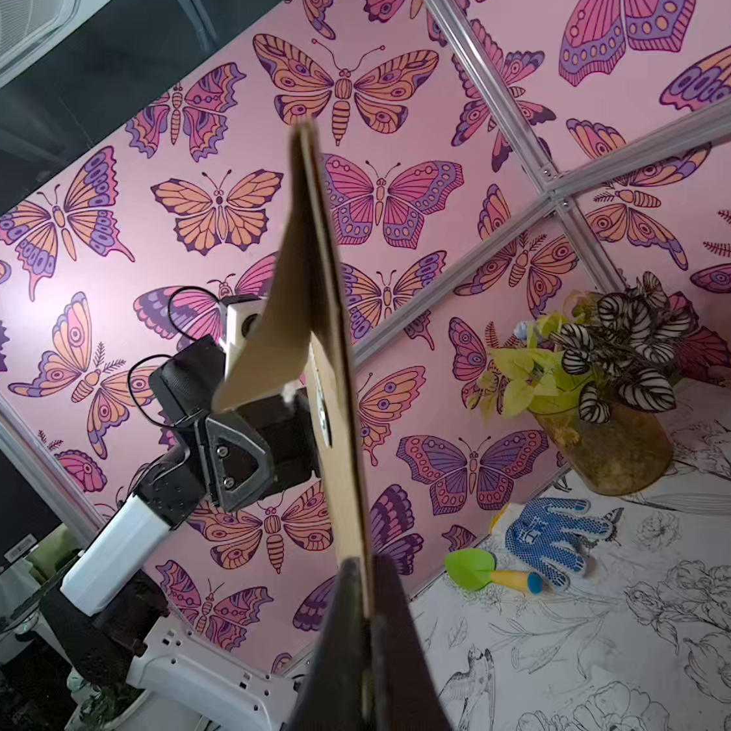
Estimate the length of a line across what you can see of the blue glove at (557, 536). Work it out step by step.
Real size ≈ 13.4 cm
Endpoints: (533, 568), (585, 500)
Apparent size = √((585 - 533)² + (568 - 500)²) = 86 px
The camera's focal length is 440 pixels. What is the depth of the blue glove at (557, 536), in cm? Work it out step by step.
Distance = focal length × real size / apparent size = 440 × 13.4 / 86 = 68.6 cm
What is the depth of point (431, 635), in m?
0.694
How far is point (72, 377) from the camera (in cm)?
78.3
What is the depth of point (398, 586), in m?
0.084
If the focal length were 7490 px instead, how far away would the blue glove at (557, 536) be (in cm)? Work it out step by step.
Distance = focal length × real size / apparent size = 7490 × 13.4 / 86 = 1167.0 cm
